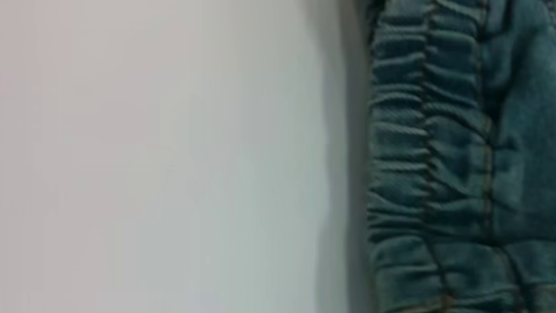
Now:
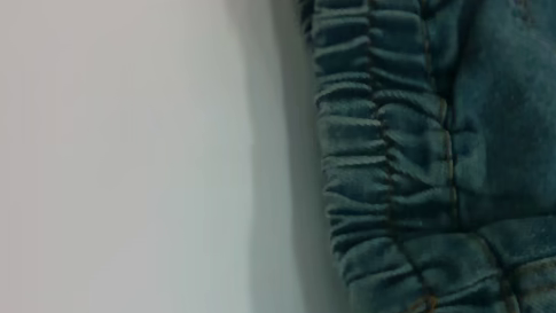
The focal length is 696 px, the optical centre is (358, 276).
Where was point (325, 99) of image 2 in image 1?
[377, 106]
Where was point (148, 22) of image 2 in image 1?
[222, 12]
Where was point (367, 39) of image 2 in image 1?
[422, 55]
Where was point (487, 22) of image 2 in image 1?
[535, 53]
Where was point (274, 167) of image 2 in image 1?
[322, 164]
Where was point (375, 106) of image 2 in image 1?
[423, 116]
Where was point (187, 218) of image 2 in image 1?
[237, 200]
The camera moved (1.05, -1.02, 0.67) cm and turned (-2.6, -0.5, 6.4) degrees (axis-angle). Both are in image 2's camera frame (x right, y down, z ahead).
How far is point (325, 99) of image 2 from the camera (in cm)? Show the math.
Same point in image 1: (377, 106)
Lens distortion: small
Without the rotation = (377, 106) rotated by (2.6, 0.5, -6.4) degrees = (362, 71)
Shift in x = 362 - 325 = 37 px
Pixels from centre = 362 - 358 = 4 px
Depth = (focal length * move right - pixels from centre * move ahead) / shift = (696 * 1.05 - 4 * 0.67) / 37 = (730.8 - 2.68) / 37 = 728.12 / 37 = 19.7 cm
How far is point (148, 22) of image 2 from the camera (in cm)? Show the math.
Same point in image 1: (222, 12)
Lens distortion: small
Without the rotation = (222, 12) rotated by (2.6, 0.5, -6.4) degrees = (195, -7)
Shift in x = 195 - 148 = 47 px
Pixels from centre = 195 - 358 = -163 px
Depth = (focal length * move right - pixels from centre * move ahead) / shift = (696 * 1.05 - (-163) * 0.67) / 47 = (730.8 - (-109.21)) / 47 = 840.01 / 47 = 17.9 cm
